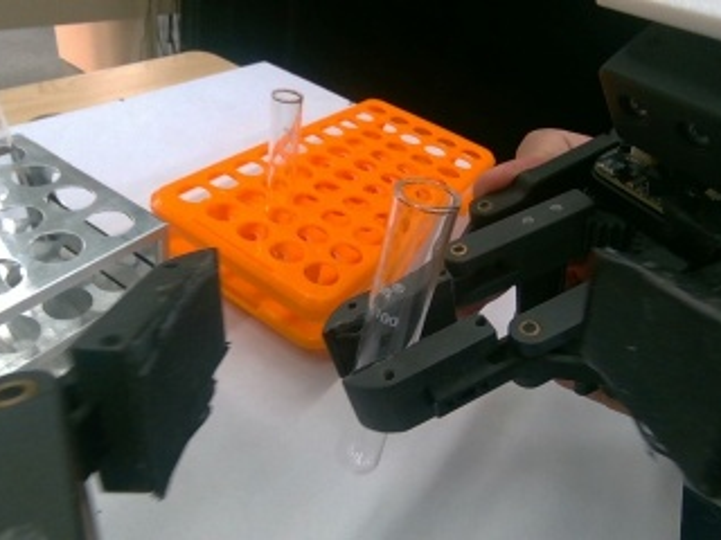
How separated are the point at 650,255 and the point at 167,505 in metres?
0.193

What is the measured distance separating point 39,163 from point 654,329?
24.7 centimetres

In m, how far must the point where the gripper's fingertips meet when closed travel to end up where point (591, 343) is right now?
0.044

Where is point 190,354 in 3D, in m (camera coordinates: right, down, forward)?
(-0.031, 0.015, 0.087)

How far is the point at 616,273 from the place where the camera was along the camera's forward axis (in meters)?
0.080

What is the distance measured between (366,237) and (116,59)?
1.884 metres

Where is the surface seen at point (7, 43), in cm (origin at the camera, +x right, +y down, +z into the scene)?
(-146.6, -94.1, 199.1)

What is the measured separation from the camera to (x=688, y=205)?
13.3 centimetres

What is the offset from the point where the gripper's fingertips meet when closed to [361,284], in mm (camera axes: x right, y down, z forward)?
(-8, 5, 139)

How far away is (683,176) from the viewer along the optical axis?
0.141 metres

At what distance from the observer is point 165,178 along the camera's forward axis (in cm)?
35.9

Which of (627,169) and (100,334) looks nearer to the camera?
(100,334)

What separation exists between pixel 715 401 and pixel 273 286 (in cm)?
19.3

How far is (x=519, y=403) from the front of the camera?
0.889 feet

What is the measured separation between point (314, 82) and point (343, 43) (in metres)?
0.140

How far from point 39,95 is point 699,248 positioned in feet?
1.726

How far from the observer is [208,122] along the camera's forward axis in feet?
1.430

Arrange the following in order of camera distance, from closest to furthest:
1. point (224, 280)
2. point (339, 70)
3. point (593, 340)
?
1. point (593, 340)
2. point (224, 280)
3. point (339, 70)

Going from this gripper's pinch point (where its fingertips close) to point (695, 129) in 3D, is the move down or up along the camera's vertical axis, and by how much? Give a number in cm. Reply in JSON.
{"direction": "up", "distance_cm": 3.7}

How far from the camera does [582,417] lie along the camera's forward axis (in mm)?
272

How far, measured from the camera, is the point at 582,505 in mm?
232

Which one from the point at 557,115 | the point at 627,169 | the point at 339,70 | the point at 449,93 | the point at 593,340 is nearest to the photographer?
the point at 593,340

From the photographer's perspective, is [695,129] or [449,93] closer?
[695,129]

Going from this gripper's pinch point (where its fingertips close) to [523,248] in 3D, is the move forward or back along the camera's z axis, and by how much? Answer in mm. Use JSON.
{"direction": "forward", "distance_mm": 40}

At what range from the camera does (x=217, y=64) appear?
589 millimetres

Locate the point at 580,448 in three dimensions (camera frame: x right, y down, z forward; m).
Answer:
(0.115, 0.094, 0.257)

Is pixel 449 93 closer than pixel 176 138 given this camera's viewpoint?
No
